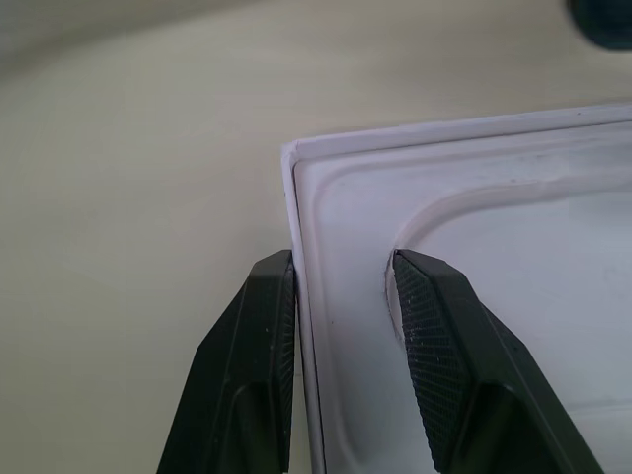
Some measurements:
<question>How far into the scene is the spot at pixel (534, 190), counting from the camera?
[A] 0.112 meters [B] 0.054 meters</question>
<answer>A</answer>
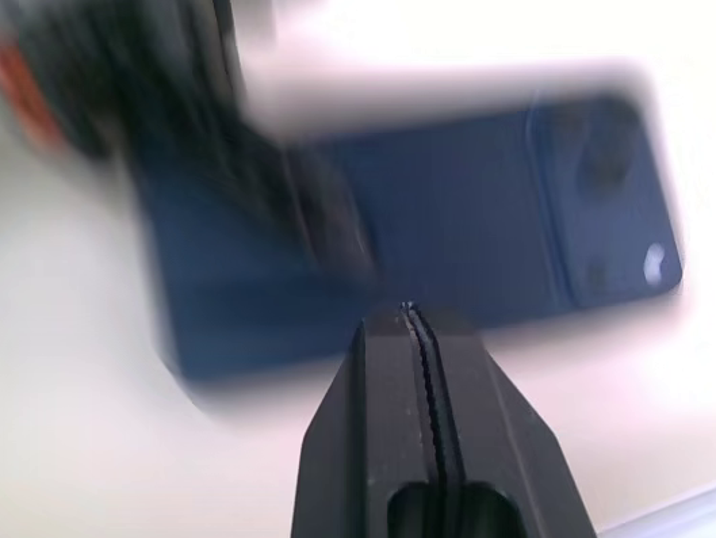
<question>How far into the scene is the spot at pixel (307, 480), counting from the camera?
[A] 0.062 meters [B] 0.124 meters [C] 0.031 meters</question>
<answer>A</answer>
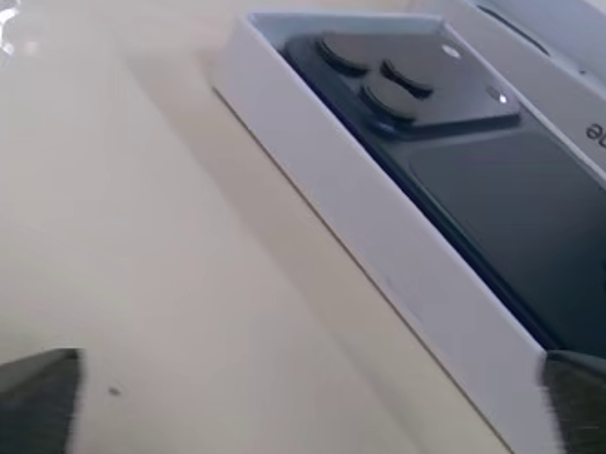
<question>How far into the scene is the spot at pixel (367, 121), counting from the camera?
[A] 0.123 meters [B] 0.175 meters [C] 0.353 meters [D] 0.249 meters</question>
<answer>B</answer>
